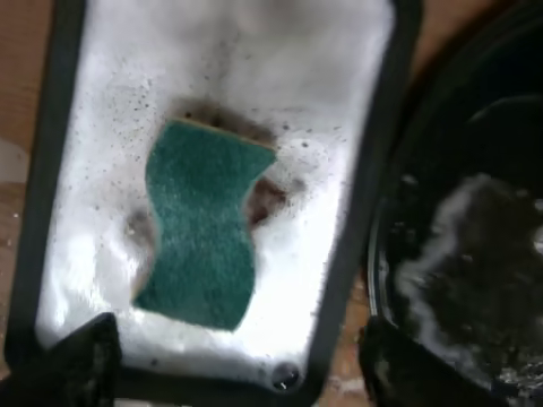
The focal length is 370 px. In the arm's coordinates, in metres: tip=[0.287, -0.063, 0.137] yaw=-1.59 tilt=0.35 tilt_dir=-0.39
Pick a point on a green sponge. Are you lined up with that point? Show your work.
Green sponge: at (204, 221)
Going straight down, the gripper lands at: (210, 235)
Error right in the image: about -0.003 m
Error up in the image: about 0.009 m
Image right, in the arm's axes = (cos(yaw), sin(yaw)) = (cos(-1.59), sin(-1.59)) = (-0.019, -1.000)
Image up, in the arm's axes = (-sin(yaw), cos(yaw)) = (1.000, -0.019)
Move = error right * image right + error up * image up = -0.003 * (-0.019, -1.000) + 0.009 * (1.000, -0.019) = (0.009, 0.003) m
New position = tip + move = (0.287, -0.063) + (0.009, 0.003) = (0.296, -0.060) m
Length of the move = sqrt(0.009^2 + 0.003^2) = 0.009 m
Lined up (within 0.02 m)? 0.009 < 0.02, so yes
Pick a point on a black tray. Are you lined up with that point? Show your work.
Black tray: at (360, 170)
Going straight down, the gripper lands at: (210, 235)
Error right in the image: about 0.097 m
Error up in the image: about 0.038 m
Image right, in the arm's axes = (cos(yaw), sin(yaw)) = (cos(-1.59), sin(-1.59)) = (-0.019, -1.000)
Image up, in the arm's axes = (-sin(yaw), cos(yaw)) = (1.000, -0.019)
Move = error right * image right + error up * image up = 0.097 * (-0.019, -1.000) + 0.038 * (1.000, -0.019) = (0.036, -0.098) m
New position = tip + move = (0.287, -0.063) + (0.036, -0.098) = (0.323, -0.161) m
Length of the move = sqrt(0.036^2 + (-0.098)^2) = 0.104 m
Lined up (within 0.02 m)? 0.104 >= 0.02, so no
